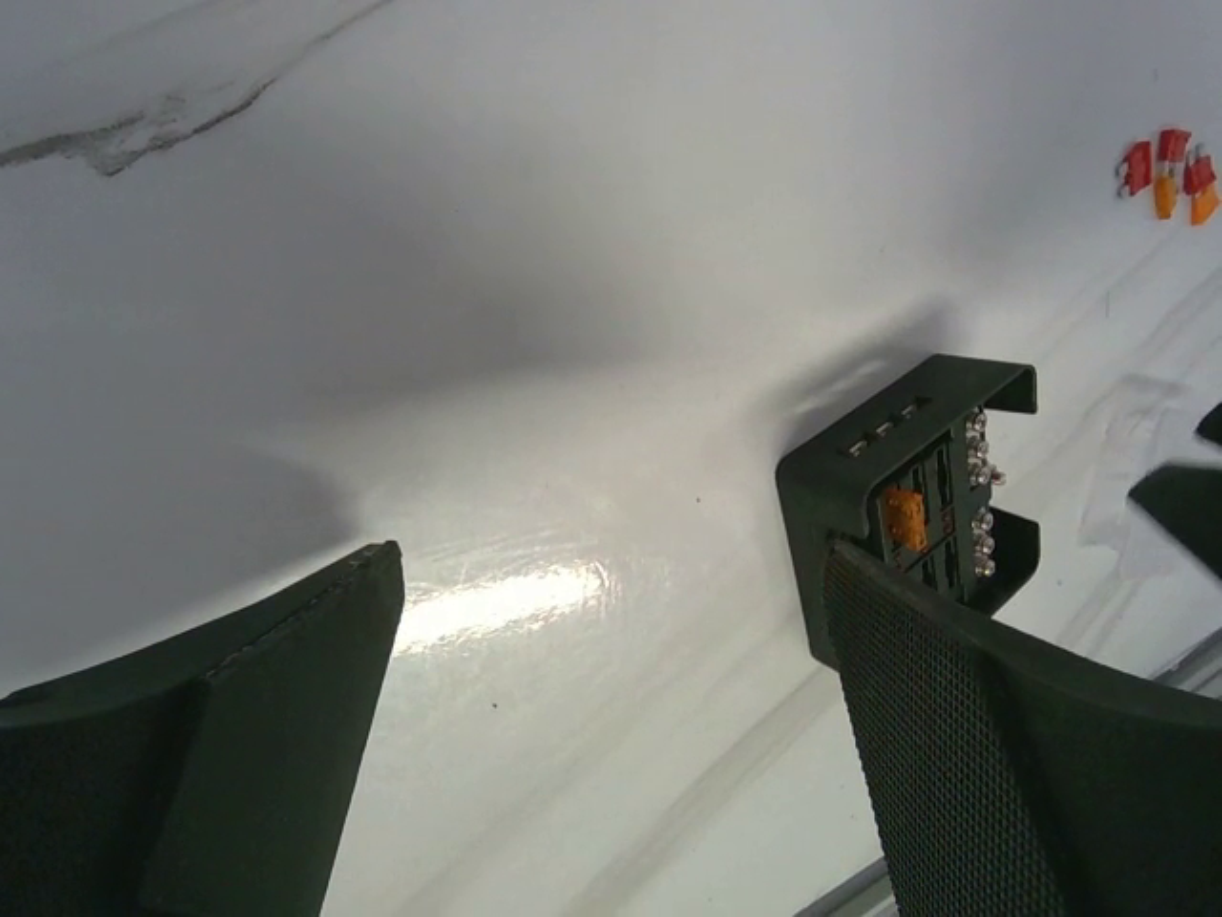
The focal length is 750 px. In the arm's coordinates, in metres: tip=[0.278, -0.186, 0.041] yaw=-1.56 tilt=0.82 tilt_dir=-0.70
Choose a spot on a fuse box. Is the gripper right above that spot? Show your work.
Fuse box: at (911, 493)
Spot straight below the gripper: (501, 503)
Offset right in the picture: about 0.117 m
Offset up in the picture: about -0.012 m
Picture right, in the arm's axes = (cos(yaw), sin(yaw)) = (cos(-1.56), sin(-1.56)) = (0.011, -1.000)
Picture up, in the arm's axes = (-sin(yaw), cos(yaw)) = (1.000, 0.011)
Move = offset right * picture right + offset up * picture up = 0.117 * (0.011, -1.000) + (-0.012) * (1.000, 0.011) = (-0.011, -0.117) m
New position = tip + move = (0.278, -0.186) + (-0.011, -0.117) = (0.267, -0.303) m
Length of the move = sqrt((-0.011)^2 + (-0.117)^2) = 0.118 m
Lined up (within 0.02 m)? 0.118 >= 0.02, so no
